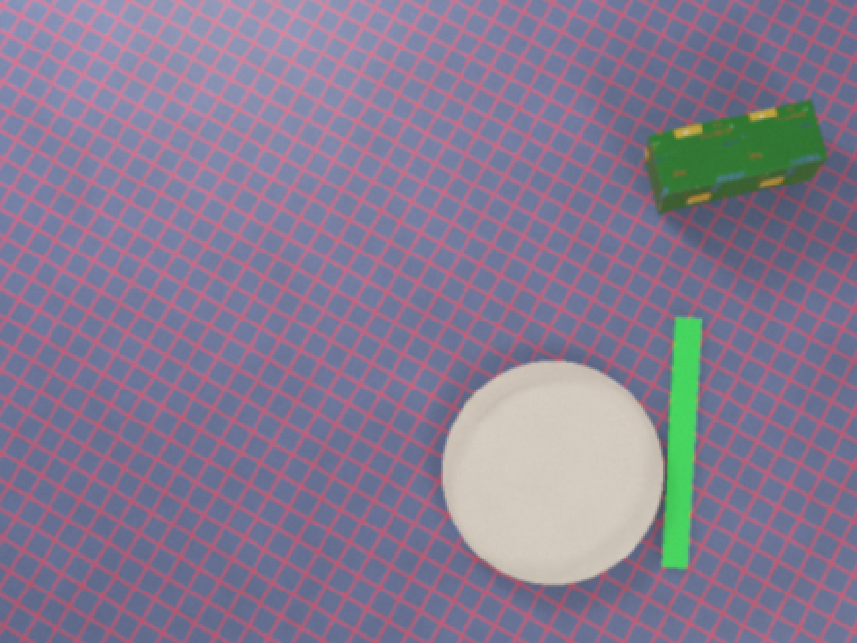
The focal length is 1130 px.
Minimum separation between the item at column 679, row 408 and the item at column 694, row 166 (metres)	0.089
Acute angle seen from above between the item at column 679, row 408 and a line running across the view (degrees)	85
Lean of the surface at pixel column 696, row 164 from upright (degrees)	90
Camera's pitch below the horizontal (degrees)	79
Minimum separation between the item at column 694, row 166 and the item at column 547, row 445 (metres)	0.144
